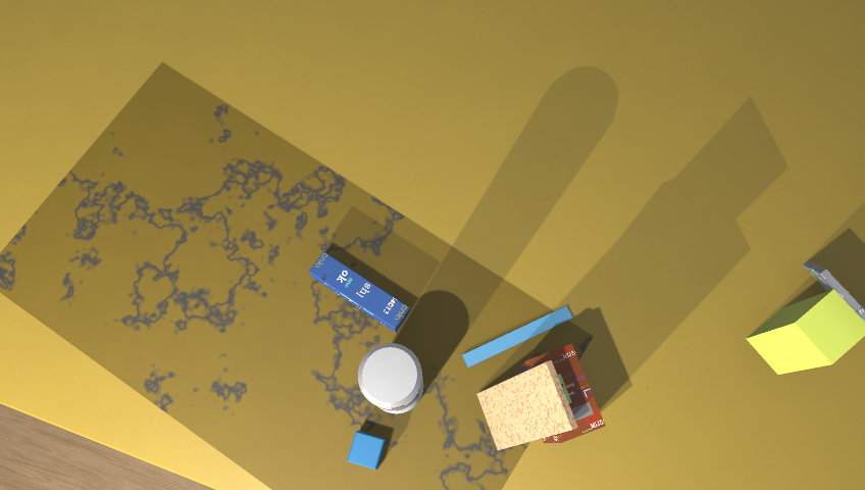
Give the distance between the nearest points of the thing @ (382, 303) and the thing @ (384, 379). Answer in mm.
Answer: 27
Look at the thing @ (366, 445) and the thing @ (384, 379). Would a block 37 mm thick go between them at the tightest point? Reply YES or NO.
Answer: NO
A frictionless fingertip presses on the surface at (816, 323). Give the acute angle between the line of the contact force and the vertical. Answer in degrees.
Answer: 0
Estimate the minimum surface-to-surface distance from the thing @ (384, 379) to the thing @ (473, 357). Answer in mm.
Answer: 46
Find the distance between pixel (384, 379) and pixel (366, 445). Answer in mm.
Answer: 120
